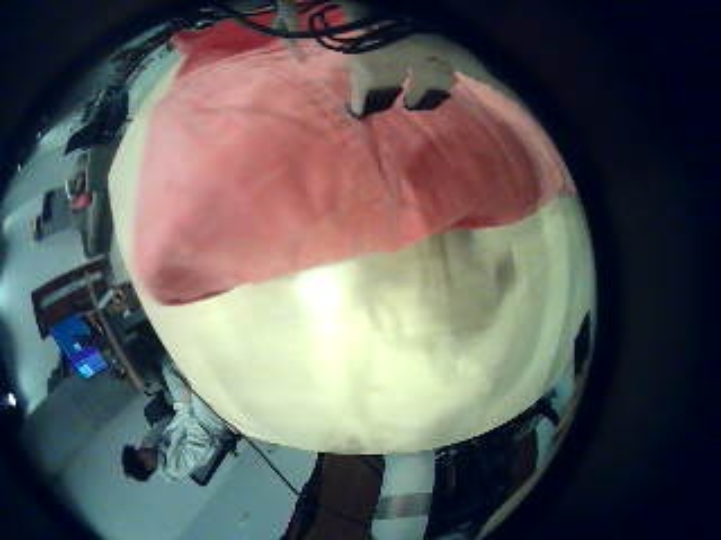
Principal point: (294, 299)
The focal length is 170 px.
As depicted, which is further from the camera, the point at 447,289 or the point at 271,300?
the point at 271,300

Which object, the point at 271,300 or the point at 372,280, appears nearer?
the point at 372,280

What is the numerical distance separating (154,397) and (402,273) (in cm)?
239.6

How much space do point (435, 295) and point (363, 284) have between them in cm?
5.3

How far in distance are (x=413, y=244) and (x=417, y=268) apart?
1.7 centimetres

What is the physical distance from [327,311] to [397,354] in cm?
6.9

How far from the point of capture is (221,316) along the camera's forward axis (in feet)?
0.593

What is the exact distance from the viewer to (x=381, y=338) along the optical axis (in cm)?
12.2

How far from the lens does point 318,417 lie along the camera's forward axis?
19.4 cm

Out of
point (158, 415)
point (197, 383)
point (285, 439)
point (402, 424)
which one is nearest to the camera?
point (402, 424)

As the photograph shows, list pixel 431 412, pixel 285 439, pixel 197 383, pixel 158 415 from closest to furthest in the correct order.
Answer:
pixel 431 412 → pixel 285 439 → pixel 197 383 → pixel 158 415

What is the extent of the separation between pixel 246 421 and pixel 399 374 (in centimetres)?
32.1

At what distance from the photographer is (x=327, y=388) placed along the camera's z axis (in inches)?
6.47

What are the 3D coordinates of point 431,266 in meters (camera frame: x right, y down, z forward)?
(0.089, -0.021, 0.090)

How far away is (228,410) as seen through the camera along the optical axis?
12.10 inches

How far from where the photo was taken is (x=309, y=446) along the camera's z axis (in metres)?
0.248

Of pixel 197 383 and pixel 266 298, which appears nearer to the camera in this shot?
pixel 266 298

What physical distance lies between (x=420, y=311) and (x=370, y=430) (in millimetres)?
178

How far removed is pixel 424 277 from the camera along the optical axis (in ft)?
0.309

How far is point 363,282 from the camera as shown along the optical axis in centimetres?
11.1

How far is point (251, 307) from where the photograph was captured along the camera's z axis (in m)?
0.158

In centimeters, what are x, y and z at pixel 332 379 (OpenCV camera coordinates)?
(3.8, 8.0, 15.7)

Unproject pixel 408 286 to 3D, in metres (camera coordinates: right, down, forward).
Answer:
(0.077, -0.008, 0.100)
